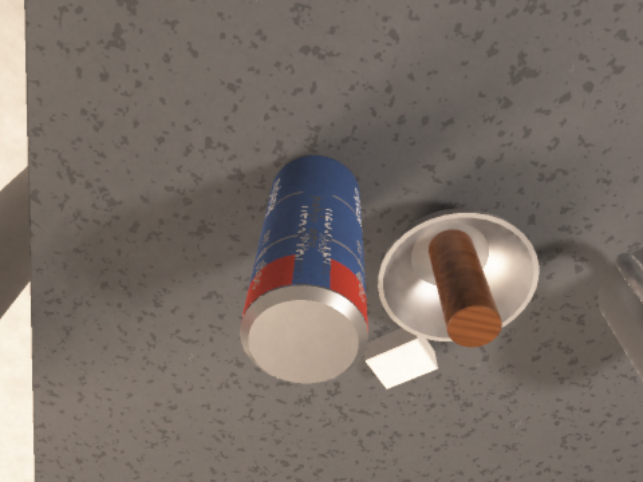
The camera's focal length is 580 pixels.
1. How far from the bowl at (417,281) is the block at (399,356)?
5.6 centimeters
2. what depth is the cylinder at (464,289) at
30.2 centimeters
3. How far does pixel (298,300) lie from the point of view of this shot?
22.2 centimeters
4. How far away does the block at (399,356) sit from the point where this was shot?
39.0 centimeters
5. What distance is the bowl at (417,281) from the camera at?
37.3 centimeters
